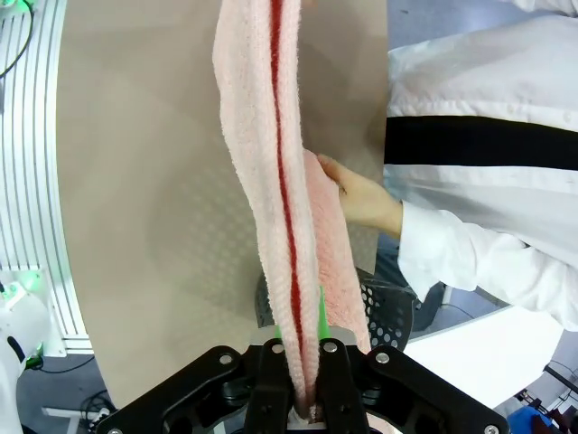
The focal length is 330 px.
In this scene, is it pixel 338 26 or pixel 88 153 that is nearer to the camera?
pixel 88 153

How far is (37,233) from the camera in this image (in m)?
0.572

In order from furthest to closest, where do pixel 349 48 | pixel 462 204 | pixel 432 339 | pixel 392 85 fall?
pixel 432 339 → pixel 392 85 → pixel 349 48 → pixel 462 204

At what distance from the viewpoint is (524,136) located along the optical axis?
344 millimetres

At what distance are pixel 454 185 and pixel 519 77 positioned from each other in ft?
0.669

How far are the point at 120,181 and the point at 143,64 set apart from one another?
0.638 feet

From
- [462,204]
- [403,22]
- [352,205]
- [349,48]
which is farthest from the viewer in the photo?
[403,22]

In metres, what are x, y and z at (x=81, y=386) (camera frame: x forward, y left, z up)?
(1.461, 1.220, -0.954)

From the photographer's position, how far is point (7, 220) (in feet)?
1.772

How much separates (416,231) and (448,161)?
0.142 m

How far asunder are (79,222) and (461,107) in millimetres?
649

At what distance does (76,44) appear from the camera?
1.308 ft

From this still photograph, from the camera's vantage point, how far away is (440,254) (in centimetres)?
43.3

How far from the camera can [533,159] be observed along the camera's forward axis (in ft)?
1.110

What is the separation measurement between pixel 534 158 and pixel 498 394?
1.274 metres

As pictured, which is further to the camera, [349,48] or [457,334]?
[457,334]

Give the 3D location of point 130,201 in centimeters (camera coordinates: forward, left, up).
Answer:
(49.7, 26.5, 3.6)

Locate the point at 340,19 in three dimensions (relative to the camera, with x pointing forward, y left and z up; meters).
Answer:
(0.514, -0.092, 0.373)

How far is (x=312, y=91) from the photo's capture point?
0.538m

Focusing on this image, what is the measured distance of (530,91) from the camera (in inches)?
12.47

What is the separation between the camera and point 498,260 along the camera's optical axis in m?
0.419

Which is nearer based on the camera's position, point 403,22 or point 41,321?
point 41,321

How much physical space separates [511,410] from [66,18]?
10.334ft
